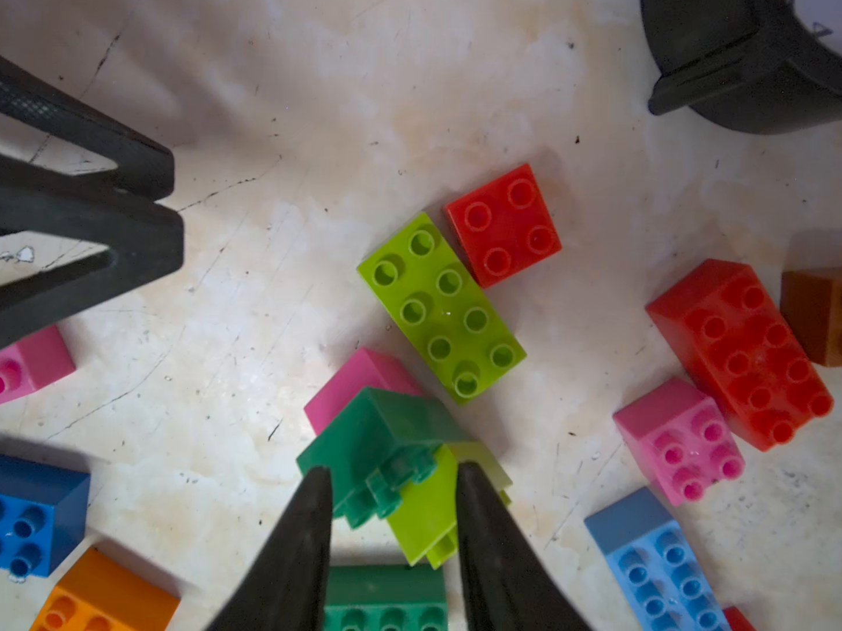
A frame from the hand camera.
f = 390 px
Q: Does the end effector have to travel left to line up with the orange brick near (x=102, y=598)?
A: yes
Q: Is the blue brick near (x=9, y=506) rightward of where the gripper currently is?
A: no
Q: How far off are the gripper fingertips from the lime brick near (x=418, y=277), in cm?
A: 6.9 cm
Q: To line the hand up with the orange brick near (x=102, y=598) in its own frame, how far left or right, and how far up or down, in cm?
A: 12.2 cm to the left, 9.9 cm down
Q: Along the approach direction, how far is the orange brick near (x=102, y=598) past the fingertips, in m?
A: 0.028 m
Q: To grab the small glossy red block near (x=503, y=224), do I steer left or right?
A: right
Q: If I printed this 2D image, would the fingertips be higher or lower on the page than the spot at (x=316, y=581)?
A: higher
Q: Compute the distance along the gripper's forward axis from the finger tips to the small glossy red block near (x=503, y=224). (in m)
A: 0.070 m
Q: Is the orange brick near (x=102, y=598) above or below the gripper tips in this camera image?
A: below
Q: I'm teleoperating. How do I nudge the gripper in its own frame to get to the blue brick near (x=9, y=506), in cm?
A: 15.1 cm to the left, 5.6 cm down, 3.6 cm forward
